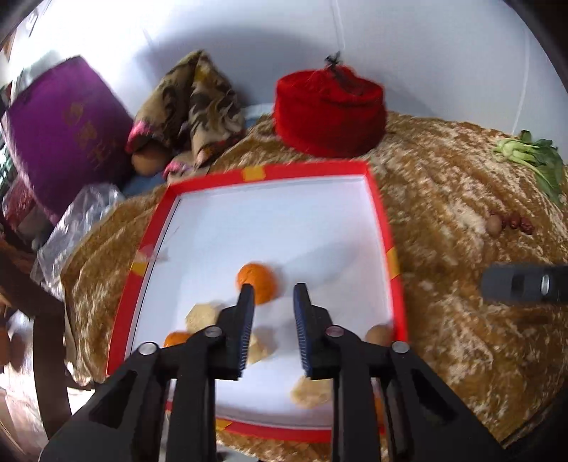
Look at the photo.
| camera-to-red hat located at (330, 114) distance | 0.225m |
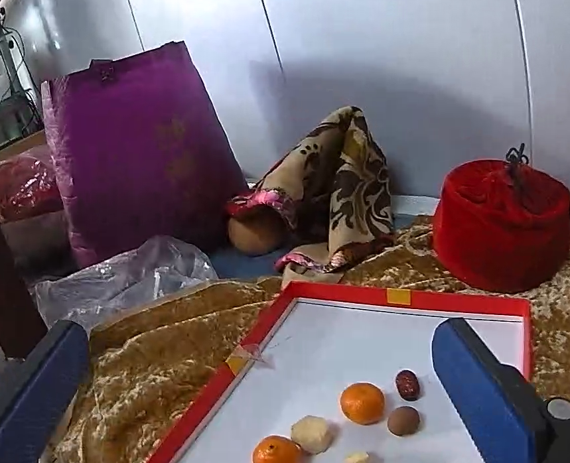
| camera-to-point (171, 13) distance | 0.704m |
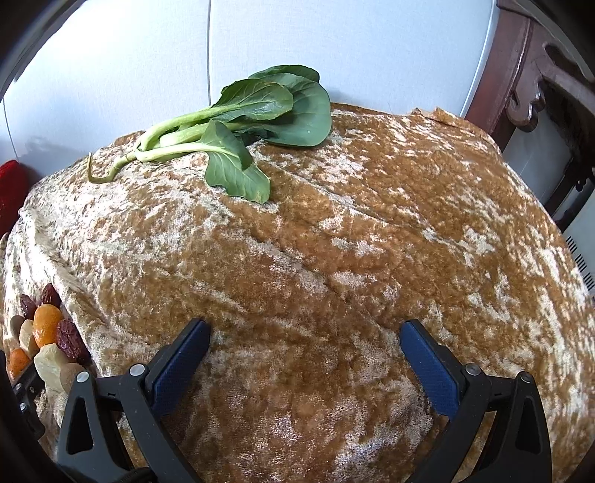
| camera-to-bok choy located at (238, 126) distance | 0.173m |
